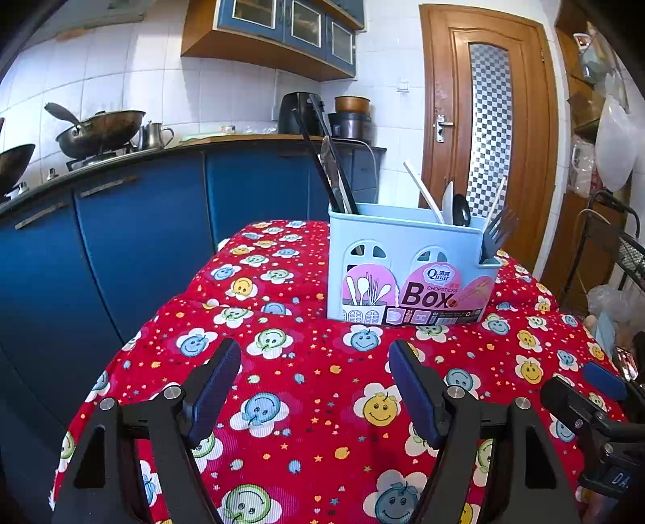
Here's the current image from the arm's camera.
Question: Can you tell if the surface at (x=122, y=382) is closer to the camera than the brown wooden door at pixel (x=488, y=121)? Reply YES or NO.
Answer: YES

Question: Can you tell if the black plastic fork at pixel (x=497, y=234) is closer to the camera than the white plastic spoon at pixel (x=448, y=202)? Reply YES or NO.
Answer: YES

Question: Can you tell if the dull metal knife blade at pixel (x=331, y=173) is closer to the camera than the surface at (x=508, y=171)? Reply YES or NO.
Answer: YES

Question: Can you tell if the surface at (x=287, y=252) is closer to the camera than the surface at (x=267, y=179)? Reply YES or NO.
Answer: YES

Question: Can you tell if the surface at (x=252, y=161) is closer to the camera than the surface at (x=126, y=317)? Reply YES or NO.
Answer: NO

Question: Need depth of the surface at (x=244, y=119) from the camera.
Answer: 113.4 cm

